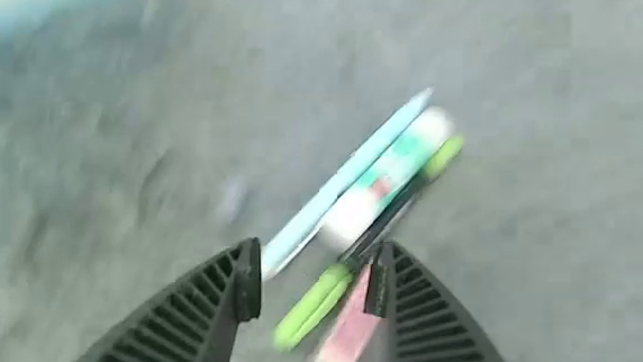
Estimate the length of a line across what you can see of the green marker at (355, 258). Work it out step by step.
Actual span ≈ 14.3 cm
Edge pixels: (277, 348), (461, 138)
Apparent span = √((461 - 277)² + (348 - 138)²) = 279 px
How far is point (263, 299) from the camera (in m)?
0.235
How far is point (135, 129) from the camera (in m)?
0.251
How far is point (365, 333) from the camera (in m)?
0.224
